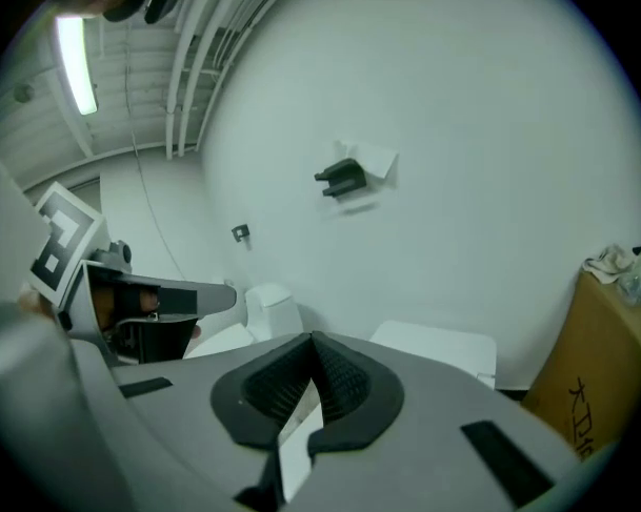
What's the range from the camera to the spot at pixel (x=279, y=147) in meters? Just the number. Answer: 0.77
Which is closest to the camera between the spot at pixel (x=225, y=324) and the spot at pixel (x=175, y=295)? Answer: spot at pixel (x=175, y=295)
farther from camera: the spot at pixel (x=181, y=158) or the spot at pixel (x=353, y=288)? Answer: spot at pixel (x=181, y=158)
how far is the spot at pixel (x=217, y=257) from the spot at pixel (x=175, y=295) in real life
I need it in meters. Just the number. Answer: 2.32
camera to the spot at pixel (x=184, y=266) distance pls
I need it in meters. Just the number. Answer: 1.70
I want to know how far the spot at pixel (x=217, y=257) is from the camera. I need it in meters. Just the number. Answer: 1.99
